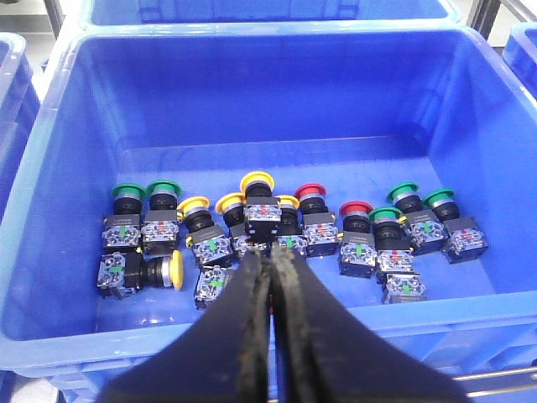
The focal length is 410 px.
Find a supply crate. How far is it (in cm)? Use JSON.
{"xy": [101, 13], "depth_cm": 48.3}
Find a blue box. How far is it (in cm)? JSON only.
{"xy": [358, 111], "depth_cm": 52.8}
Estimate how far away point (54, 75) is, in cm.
36.7
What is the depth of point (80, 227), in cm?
36.5
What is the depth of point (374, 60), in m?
0.47
